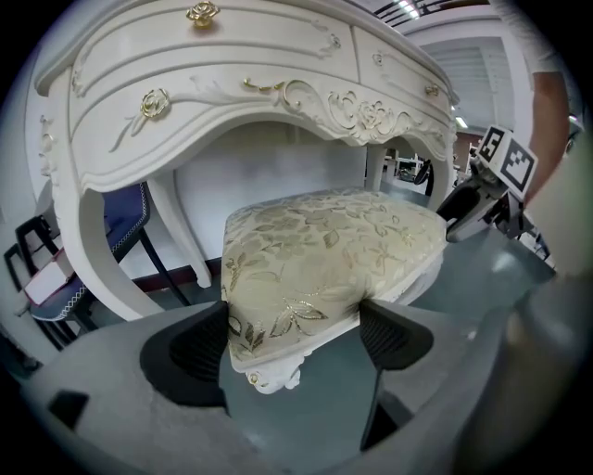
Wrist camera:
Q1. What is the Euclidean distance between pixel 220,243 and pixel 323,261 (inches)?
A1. About 23.0 inches, straight-line.

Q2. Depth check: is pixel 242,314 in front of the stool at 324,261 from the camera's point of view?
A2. yes

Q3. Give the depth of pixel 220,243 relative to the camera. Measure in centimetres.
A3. Depth: 56.0 centimetres.

